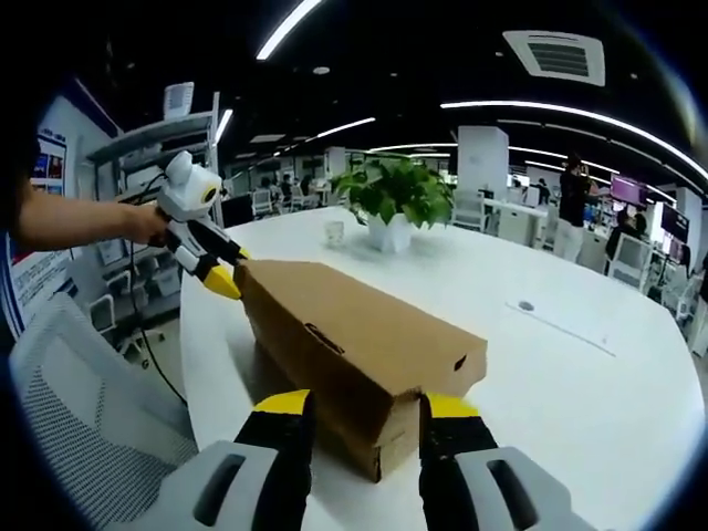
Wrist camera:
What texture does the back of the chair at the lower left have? It has a mesh texture with many small holes.
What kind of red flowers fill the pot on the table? No red flowers; it's a leafy green plant
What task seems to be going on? Two grippers lifting or moving a cardboard box
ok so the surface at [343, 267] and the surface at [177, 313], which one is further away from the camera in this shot surface at [177, 313]
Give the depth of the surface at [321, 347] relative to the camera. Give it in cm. 12.8
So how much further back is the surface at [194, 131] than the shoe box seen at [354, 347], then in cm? 135.2
